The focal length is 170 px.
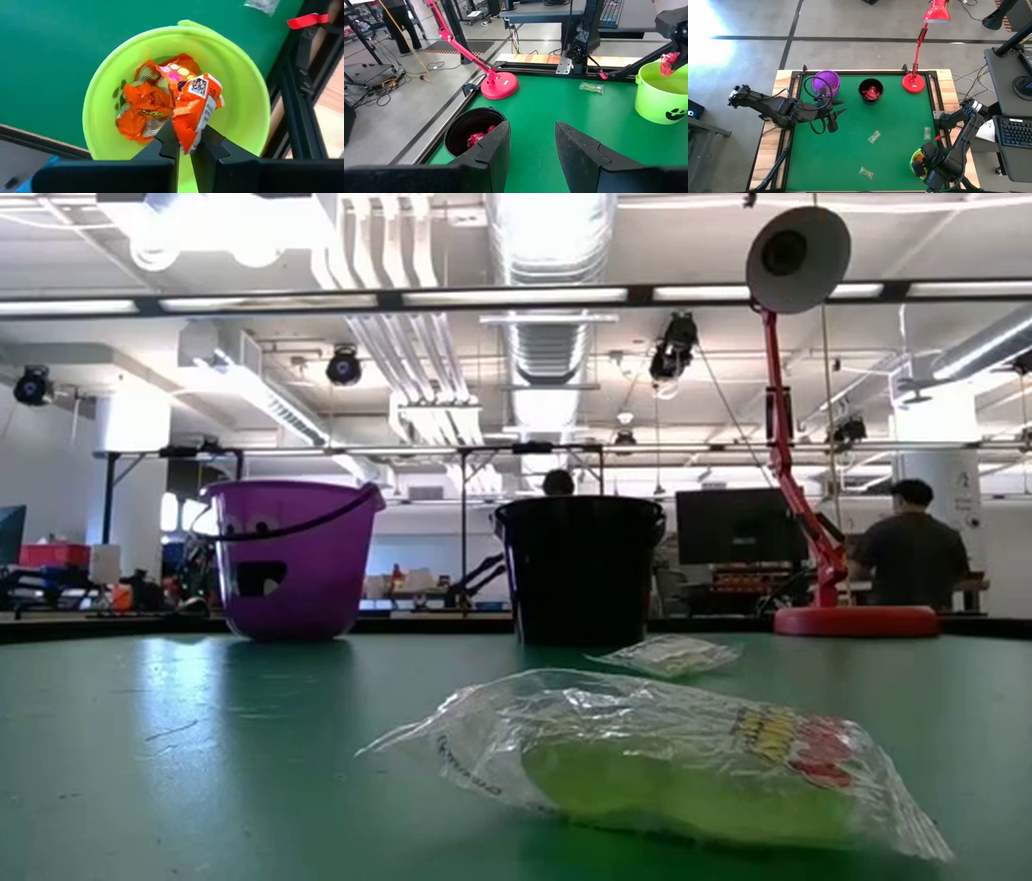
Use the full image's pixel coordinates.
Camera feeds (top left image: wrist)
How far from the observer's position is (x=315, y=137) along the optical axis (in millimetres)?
167

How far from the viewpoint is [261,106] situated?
0.148m

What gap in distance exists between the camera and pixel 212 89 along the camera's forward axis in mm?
81

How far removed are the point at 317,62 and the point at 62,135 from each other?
0.381 meters

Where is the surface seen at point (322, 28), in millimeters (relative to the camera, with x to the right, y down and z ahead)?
(206, -92, 238)

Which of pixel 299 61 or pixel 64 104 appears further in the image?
pixel 64 104

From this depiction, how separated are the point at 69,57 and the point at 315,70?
13.29 inches

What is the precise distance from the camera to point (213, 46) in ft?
0.460

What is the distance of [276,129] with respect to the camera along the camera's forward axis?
271 mm

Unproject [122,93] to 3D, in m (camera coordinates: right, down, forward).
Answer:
(-0.054, -0.003, 0.192)

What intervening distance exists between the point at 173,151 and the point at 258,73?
0.100m

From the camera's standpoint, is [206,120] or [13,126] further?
[13,126]

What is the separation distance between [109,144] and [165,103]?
0.069 meters

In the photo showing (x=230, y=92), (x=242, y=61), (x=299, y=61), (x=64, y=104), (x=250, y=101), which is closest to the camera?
(x=242, y=61)

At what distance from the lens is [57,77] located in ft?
0.774

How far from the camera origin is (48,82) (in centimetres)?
23.7

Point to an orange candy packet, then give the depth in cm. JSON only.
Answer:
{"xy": [194, 116], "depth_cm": 7.6}

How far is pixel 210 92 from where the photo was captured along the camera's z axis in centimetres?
8.0

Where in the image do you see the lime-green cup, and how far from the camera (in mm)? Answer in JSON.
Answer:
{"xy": [102, 94], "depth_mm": 147}
